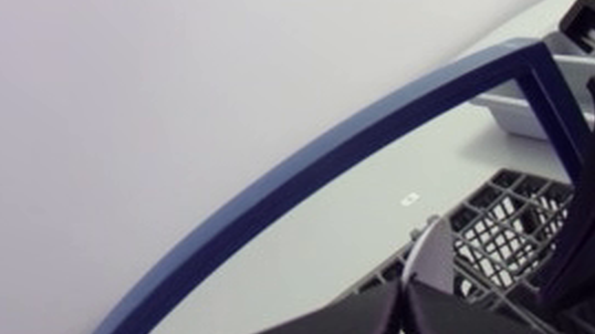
What's the difference between how far the spot at (330, 109) is and how far the spot at (200, 242) is from the camera? 62.1 cm
Report the depth value at the spot at (255, 23). 71.5 cm
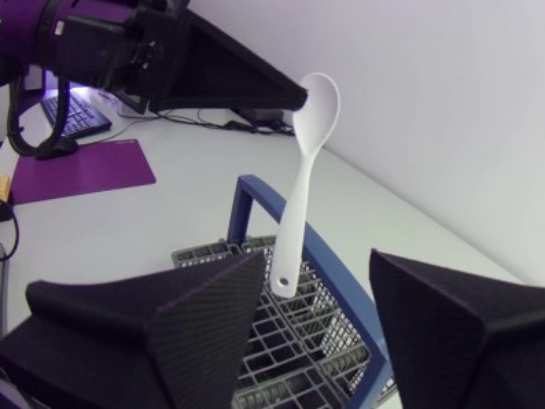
What's the difference between how far the spot at (542, 231) is and how far the spot at (214, 87) is from the camera? 34.0 cm
Report the depth value at the spot at (132, 235). 48.9 cm
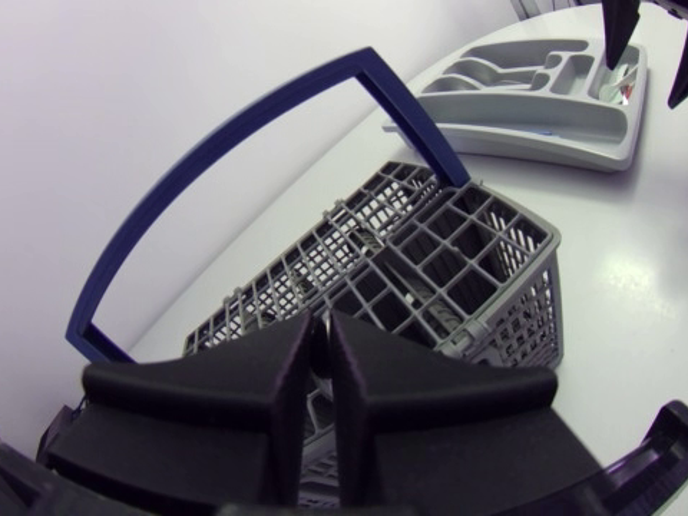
Report the depth value at the spot at (545, 353). 15.7 cm
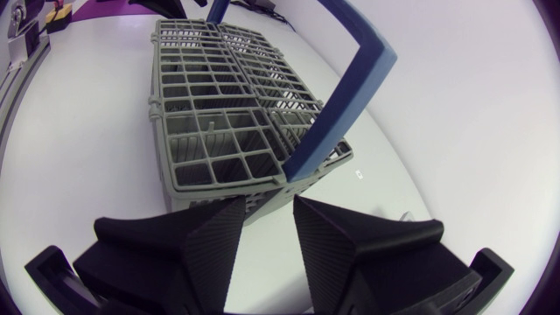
Report the depth value at the spot at (391, 202). 36.7 cm
